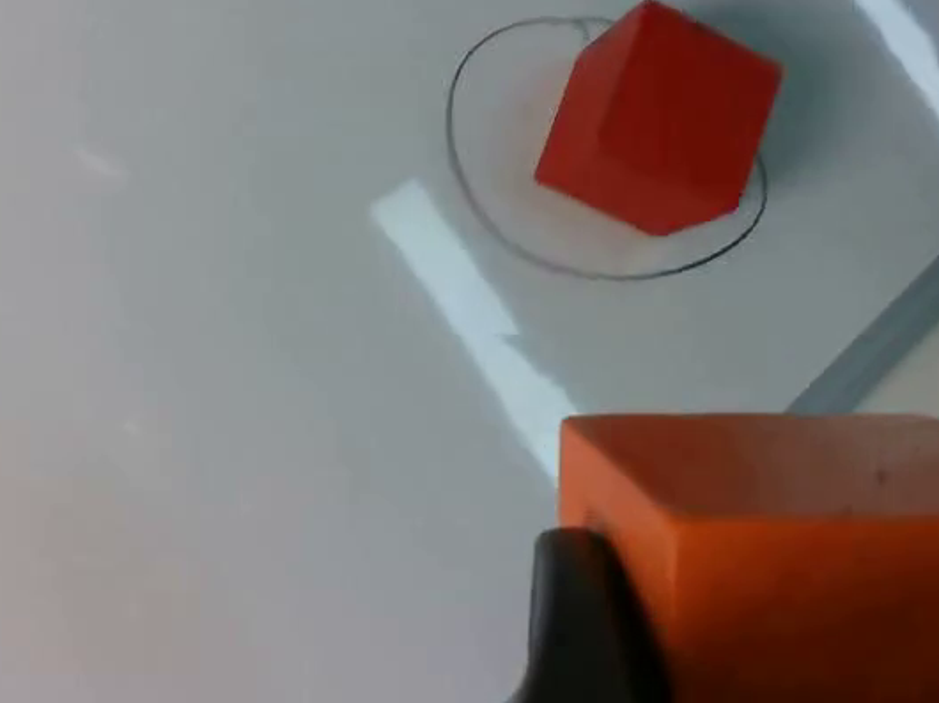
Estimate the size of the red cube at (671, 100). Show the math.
Physical span ≈ 6.6 cm
Edges: (618, 217), (706, 27)
Span in the image = √((706 − 618)² + (217 − 27)²) = 209 px
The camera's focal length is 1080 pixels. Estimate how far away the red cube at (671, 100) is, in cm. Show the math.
Distance from the camera = focal length × physical span / span in the image = 1080 × 6.6 / 209 = 34.1 cm
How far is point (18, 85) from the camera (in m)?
0.334
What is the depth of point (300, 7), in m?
0.359
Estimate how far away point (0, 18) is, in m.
0.336
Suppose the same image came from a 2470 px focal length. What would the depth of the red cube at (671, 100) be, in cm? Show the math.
Distance from the camera = focal length × physical span / span in the image = 2470 × 6.6 / 209 = 78.0 cm
